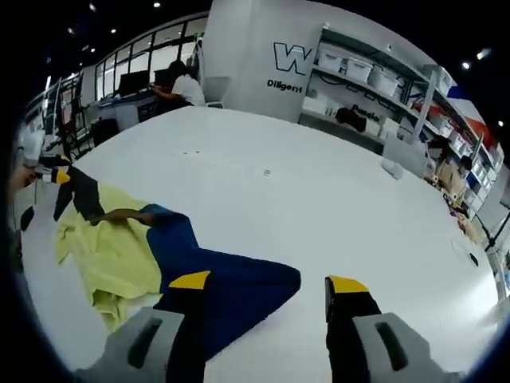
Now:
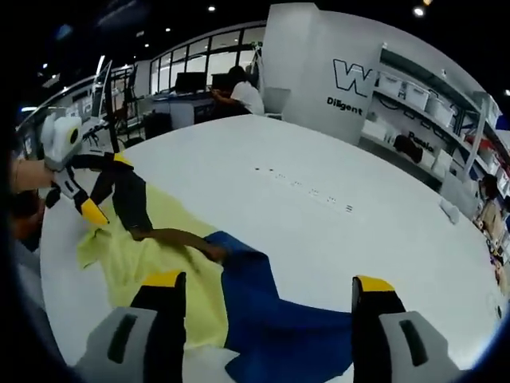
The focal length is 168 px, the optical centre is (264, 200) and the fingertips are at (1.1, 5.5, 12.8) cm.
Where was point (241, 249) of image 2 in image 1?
[166, 213]
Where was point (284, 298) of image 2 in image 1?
[204, 248]
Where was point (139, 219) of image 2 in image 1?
[94, 209]
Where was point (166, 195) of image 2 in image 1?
[114, 188]
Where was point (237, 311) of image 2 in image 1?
[165, 259]
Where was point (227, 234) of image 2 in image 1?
[158, 206]
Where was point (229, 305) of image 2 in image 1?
[157, 254]
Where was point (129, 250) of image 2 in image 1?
[89, 234]
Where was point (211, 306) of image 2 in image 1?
[146, 257]
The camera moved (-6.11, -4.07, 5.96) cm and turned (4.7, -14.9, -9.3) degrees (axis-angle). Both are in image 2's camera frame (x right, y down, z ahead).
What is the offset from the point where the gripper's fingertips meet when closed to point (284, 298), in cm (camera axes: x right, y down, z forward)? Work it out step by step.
Match in image 1: (204, 248)
Lens distortion: too large to triangulate
Estimated depth ≈ 17.4 cm
Right of the camera ≈ 2.4 cm
Down from the camera ≈ 11.7 cm
From the fingertips = (right, down, depth) - fingertips = (2.4, 11.7, 17.4) - (1.1, 5.5, 12.8) = (1.3, 6.2, 4.6) cm
Between the fingers? no
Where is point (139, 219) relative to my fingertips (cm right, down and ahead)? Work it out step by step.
Match in image 1: (94, 209)
Lens distortion: too large to triangulate
Estimated depth ≈ 21.0 cm
Right of the camera ≈ -19.7 cm
Down from the camera ≈ 3.1 cm
From the fingertips = (right, down, depth) - fingertips = (-19.7, 3.1, 21.0) - (1.1, 5.5, 12.8) = (-20.8, -2.4, 8.2) cm
Between the fingers? no
